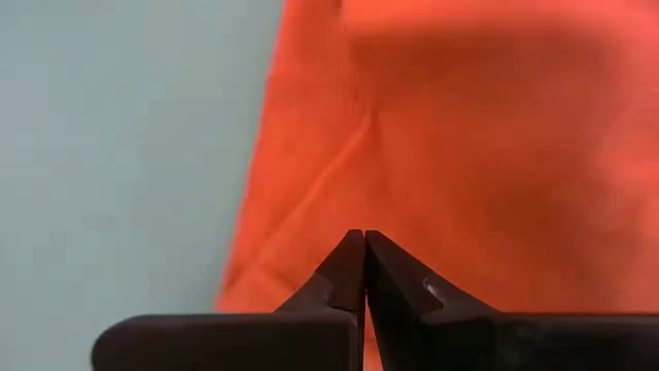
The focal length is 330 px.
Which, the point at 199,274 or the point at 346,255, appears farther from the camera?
the point at 199,274

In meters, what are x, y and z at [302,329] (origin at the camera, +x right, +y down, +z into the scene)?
(-0.003, 0.015, 0.035)

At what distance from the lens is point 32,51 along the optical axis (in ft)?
0.566

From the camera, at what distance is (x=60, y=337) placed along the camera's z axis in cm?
14.0

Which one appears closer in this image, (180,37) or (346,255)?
(346,255)

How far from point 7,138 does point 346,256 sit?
0.190m

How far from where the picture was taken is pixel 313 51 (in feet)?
0.539

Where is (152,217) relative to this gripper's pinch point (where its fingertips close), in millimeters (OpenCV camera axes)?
(-93, -5, 44)

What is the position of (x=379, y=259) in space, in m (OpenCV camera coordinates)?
(0.012, 0.018, 0.083)

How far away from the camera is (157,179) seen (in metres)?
0.158

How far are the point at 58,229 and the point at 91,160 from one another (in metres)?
0.035

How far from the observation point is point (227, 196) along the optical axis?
0.158 m

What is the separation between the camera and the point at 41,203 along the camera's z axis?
0.158 m

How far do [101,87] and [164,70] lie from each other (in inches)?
1.30

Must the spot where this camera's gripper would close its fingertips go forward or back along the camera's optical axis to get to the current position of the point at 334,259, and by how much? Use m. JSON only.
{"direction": "back", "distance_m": 0.027}

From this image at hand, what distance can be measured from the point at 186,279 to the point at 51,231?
7.1cm

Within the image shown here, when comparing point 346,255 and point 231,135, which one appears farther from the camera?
point 231,135

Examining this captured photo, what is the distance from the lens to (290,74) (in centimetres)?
16.6

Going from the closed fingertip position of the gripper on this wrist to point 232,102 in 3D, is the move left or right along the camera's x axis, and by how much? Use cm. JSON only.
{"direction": "left", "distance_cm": 6.0}

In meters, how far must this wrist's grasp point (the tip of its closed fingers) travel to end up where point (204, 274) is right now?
0.079

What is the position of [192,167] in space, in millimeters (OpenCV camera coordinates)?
(-68, -10, 160)

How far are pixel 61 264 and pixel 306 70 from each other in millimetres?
145

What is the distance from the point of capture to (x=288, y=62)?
0.166 metres

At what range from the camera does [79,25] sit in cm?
17.5

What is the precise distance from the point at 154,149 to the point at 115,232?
0.042m
